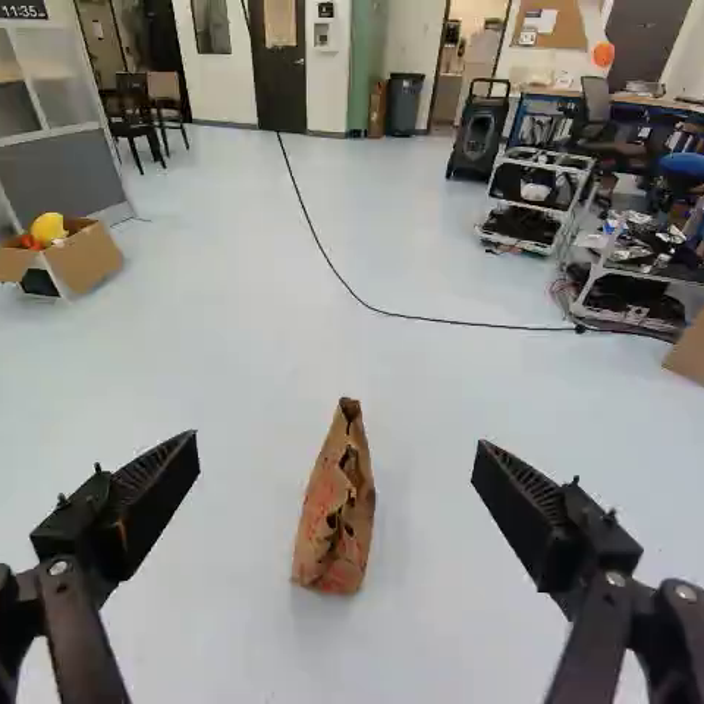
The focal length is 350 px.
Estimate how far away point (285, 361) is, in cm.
155.4
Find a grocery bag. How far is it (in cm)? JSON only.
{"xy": [336, 506], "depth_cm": 70.8}
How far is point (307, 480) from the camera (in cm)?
110.6
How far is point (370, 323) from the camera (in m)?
1.790
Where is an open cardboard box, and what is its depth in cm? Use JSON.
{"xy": [88, 263], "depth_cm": 190.8}
